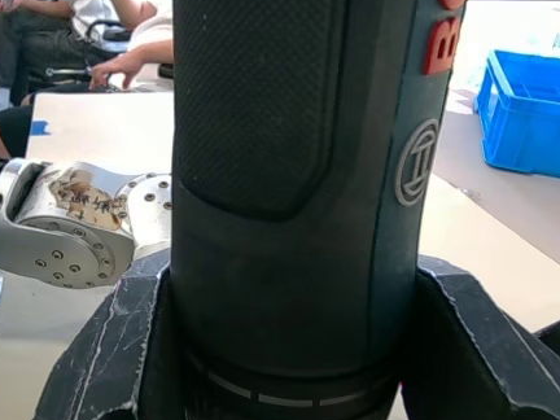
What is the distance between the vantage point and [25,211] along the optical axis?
23.3 cm

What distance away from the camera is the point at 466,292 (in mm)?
74

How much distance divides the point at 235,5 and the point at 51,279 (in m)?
0.225

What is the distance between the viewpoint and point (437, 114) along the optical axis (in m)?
0.064

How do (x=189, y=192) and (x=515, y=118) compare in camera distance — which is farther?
(x=515, y=118)

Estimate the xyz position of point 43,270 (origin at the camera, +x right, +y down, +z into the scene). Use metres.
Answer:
(-0.116, 0.030, 0.242)

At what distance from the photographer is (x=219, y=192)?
0.064 meters

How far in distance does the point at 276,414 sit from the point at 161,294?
0.024 meters

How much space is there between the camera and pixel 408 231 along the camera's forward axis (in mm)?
68

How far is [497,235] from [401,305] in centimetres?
38.6

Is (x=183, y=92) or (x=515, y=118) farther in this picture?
(x=515, y=118)

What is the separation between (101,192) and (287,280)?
20.2 cm

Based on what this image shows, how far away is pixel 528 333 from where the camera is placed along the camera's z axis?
0.220 feet

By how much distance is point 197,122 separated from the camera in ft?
0.207

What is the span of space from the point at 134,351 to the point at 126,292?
15 mm

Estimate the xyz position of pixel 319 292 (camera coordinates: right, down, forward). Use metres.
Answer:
(0.005, 0.010, 0.065)

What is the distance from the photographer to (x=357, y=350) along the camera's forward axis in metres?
0.071

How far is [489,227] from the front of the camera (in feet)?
1.445

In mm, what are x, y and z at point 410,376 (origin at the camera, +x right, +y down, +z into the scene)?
(21, 26, 82)

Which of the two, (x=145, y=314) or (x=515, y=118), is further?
(x=515, y=118)
